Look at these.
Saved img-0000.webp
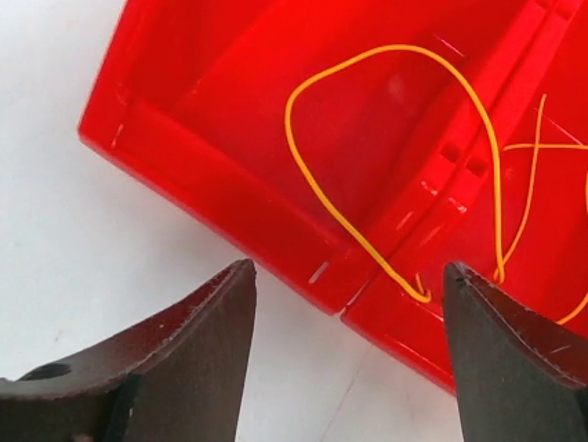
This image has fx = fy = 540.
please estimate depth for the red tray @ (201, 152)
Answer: 200 mm
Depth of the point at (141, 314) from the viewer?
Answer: 222 mm
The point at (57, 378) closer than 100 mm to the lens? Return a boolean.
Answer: True
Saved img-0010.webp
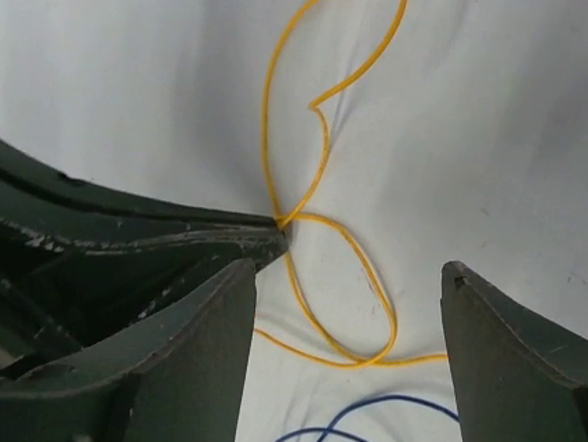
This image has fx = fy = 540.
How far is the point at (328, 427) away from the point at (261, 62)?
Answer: 155 mm
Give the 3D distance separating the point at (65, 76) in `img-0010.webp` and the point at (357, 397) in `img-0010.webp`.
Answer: 245 mm
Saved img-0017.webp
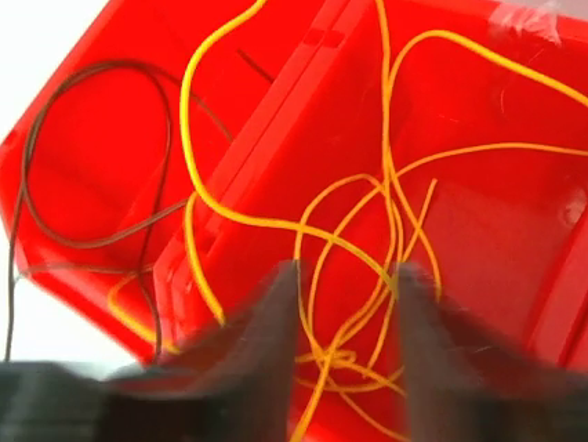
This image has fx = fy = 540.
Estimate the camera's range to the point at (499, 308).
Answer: 214 mm
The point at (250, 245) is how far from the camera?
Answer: 200 mm
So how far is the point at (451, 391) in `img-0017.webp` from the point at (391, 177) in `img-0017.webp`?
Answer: 172 mm
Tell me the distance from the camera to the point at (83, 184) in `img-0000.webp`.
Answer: 233 mm
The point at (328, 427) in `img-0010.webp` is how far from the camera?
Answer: 231 mm
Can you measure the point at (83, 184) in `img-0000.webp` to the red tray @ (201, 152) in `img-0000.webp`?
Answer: 64 mm
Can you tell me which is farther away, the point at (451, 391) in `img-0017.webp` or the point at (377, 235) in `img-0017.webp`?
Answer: The point at (377, 235) in `img-0017.webp`
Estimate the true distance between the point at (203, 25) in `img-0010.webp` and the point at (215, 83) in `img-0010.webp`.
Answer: 26 mm
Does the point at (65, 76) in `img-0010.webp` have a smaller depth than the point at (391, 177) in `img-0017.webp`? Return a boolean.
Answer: False
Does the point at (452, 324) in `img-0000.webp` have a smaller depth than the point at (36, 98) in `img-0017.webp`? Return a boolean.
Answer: True
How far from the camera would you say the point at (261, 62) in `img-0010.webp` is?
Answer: 222 mm
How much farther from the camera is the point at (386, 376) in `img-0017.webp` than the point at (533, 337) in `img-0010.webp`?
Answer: 136 mm
